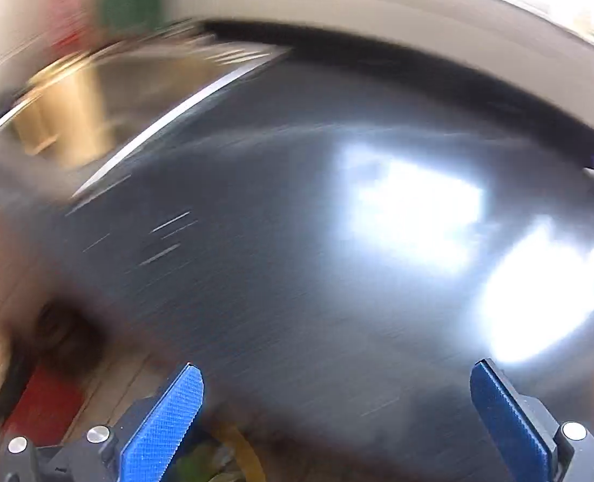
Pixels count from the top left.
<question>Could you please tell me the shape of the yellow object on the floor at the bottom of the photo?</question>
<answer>Curved, like a ring</answer>
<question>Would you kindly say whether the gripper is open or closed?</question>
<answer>Open</answer>
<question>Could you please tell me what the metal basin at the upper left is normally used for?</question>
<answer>Washing dishes and hands</answer>
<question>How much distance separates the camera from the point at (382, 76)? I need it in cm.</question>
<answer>43.5 centimeters.</answer>
